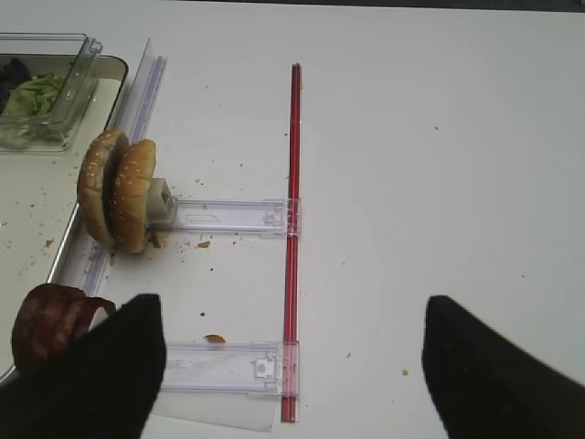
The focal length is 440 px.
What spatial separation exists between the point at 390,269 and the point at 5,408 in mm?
339

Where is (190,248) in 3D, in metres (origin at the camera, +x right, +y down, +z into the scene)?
(-0.091, 0.037, 0.390)

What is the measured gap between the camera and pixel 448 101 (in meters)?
0.514

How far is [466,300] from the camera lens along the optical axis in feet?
1.204

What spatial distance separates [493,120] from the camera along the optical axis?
49.7cm

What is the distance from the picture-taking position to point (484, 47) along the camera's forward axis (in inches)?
22.79

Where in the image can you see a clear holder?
(229, 216)

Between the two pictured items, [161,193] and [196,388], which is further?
[161,193]

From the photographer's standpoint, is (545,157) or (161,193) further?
(545,157)

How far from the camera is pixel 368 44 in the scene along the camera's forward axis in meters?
0.576

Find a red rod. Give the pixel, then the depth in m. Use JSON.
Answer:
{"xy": [293, 237], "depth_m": 0.399}

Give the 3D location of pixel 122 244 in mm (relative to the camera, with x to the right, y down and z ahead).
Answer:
(-136, 31, 354)

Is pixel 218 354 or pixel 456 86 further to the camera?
pixel 456 86

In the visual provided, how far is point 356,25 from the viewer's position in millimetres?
603

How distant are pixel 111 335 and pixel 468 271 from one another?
1.135ft

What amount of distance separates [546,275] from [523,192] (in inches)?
3.56

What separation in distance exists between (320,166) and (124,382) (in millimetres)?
368

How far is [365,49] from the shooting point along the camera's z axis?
569 mm

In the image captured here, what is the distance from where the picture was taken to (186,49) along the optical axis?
0.559m
